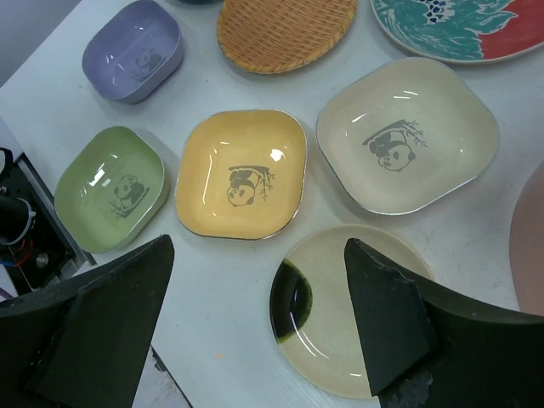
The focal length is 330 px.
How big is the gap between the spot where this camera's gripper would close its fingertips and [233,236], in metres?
0.186

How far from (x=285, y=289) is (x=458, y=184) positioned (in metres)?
0.184

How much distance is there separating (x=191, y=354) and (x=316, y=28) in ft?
1.295

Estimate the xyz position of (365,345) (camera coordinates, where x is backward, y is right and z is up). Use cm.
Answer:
(-12.0, 3.4, -4.9)

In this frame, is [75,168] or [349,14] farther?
[75,168]

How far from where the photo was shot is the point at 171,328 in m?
0.361

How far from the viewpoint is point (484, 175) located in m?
0.308

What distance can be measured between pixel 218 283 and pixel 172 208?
11.1 cm

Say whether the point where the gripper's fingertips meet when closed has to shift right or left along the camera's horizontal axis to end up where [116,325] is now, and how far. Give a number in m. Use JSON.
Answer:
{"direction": "left", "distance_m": 0.040}

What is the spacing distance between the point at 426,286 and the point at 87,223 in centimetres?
43.2

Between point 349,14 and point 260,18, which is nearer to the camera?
point 349,14

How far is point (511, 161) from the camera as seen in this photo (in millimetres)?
304

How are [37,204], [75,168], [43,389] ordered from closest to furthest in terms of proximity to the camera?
[43,389], [75,168], [37,204]

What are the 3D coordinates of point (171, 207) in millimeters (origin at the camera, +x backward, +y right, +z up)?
(-402, -122, 1)

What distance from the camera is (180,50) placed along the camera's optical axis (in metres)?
0.445

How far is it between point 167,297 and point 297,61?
30.3 cm

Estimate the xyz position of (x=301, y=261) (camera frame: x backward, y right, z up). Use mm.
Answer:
(-329, 29, -52)

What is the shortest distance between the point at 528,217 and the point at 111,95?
51.3 cm

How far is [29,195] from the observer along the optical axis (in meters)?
0.475

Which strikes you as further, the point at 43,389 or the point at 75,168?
the point at 75,168

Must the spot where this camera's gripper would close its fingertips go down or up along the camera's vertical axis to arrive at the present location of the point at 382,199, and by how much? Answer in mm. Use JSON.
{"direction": "up", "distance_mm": 26}

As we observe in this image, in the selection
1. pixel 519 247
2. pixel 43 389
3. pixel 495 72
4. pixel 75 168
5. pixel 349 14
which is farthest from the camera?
pixel 75 168

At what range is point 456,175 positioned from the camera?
311 millimetres

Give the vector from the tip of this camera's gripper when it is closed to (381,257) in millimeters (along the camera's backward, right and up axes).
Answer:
(30, 45, -1)

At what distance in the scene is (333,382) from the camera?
0.291 m

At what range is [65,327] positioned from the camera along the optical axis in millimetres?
73

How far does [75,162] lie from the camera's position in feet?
1.386
